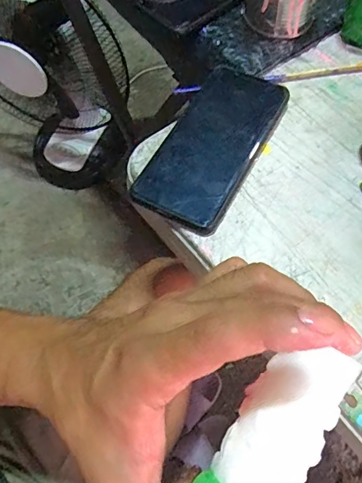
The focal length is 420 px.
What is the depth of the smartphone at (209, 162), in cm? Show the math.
Edges: (251, 76), (167, 218)
Physical span across the line of sight ≈ 14.2 cm
Apparent span = √((251 − 167)² + (218 − 76)²) = 165 px
Depth = focal length × physical span ÷ apparent span = 420 × 14.2 ÷ 165 = 36.1 cm
